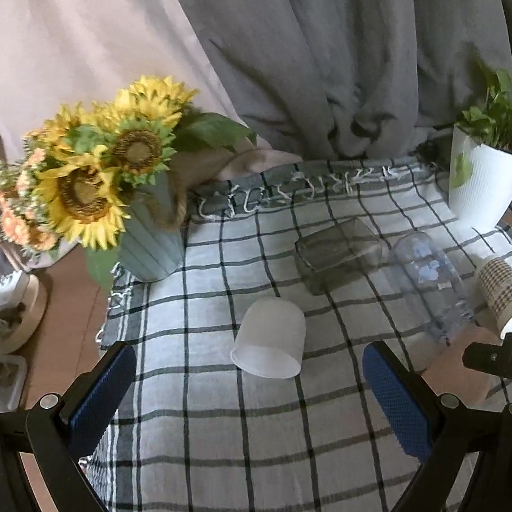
1. Could you tell me the width of the frosted white cup seen at x=270, y=337? [centimetres]
6.3
2. Checking: how far is the cloth seen at x=208, y=451 from my camera right now? [centimetres]
22.6
